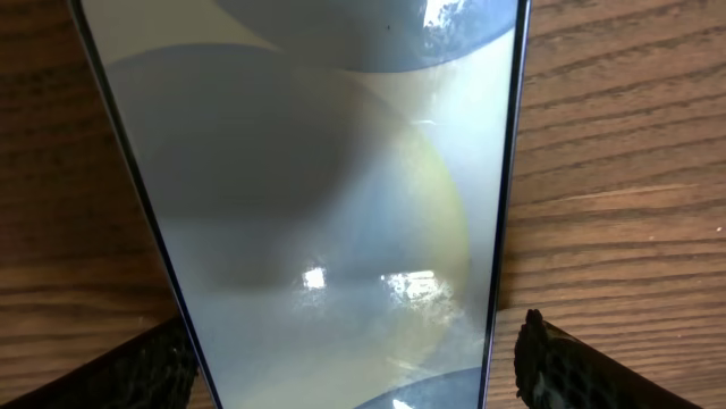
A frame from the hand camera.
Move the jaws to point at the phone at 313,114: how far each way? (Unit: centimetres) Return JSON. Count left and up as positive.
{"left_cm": 0.9, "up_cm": 5.6}
